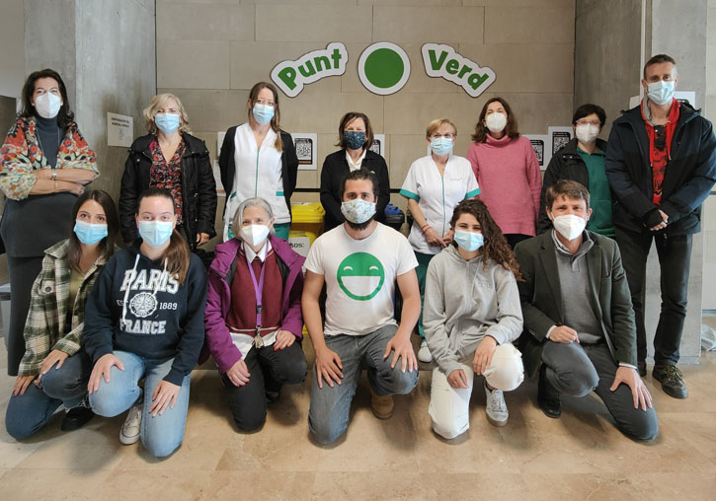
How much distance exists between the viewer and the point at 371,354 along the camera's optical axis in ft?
8.25

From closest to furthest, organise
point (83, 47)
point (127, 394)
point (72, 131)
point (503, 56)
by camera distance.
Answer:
point (127, 394) → point (72, 131) → point (83, 47) → point (503, 56)

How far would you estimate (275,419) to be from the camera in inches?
101

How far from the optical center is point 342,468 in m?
2.14

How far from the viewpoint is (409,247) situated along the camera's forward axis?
2695 mm

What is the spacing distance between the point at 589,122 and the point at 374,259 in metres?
1.79

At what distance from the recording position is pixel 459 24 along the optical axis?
4703 millimetres

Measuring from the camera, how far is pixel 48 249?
8.34ft

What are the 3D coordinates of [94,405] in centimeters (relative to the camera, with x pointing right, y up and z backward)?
(-120, -71, -223)

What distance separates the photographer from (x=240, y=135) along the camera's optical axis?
333 centimetres

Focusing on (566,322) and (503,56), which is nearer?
(566,322)

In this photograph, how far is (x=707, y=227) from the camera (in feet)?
15.3

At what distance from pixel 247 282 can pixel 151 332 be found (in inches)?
20.8

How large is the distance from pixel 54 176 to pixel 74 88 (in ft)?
3.30

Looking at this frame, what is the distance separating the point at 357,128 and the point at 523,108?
2.21 m

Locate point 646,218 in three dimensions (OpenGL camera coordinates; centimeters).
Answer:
(172, 19, -292)

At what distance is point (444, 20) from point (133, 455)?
441 cm

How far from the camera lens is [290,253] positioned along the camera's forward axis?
273 centimetres

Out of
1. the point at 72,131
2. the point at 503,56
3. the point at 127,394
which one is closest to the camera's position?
the point at 127,394

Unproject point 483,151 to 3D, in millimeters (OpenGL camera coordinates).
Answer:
(895, 708, -3492)

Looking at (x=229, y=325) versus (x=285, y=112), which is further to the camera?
(x=285, y=112)

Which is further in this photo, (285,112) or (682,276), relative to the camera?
(285,112)

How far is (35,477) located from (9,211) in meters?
1.56
